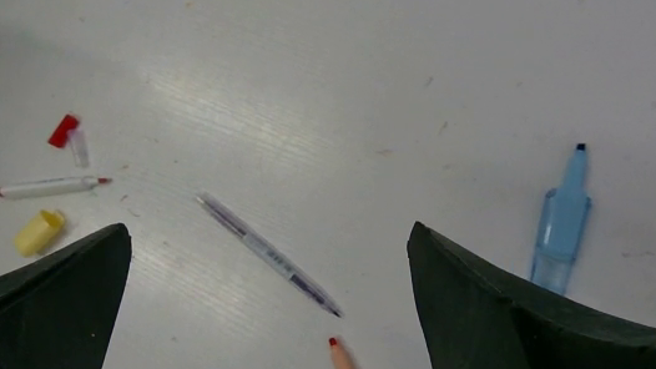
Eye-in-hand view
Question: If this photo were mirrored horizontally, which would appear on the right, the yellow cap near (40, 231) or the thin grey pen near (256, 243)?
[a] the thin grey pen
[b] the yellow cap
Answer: b

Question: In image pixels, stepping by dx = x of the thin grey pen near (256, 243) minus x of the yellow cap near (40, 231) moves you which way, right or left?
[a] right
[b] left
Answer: a

